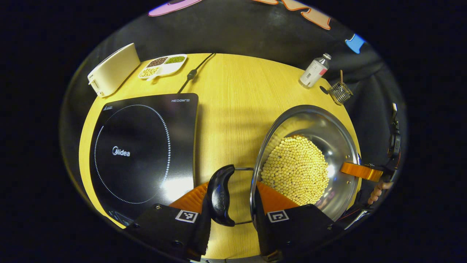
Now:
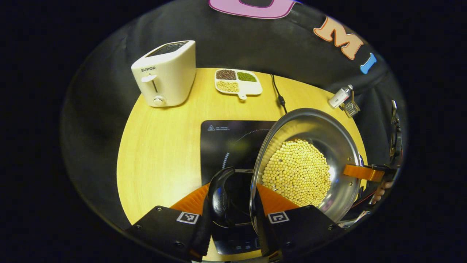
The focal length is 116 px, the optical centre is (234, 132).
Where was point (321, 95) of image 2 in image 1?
[291, 73]
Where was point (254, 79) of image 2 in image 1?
[182, 60]
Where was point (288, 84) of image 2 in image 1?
[232, 59]
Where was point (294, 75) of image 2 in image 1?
[244, 49]
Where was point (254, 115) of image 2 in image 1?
[156, 94]
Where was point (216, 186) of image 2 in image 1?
on the gripper
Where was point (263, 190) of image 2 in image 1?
on the gripper
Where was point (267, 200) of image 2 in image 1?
on the gripper
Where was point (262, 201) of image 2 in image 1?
on the gripper
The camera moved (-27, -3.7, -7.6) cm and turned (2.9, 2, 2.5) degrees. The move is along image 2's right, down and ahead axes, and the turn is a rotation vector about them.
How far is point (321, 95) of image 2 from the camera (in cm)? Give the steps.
In image 1: (291, 73)
Lens distortion: too large to triangulate
Depth by eye ~ 47.0 cm
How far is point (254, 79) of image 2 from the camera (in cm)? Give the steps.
In image 1: (182, 60)
Lens distortion: too large to triangulate
Depth by eye ~ 37.3 cm
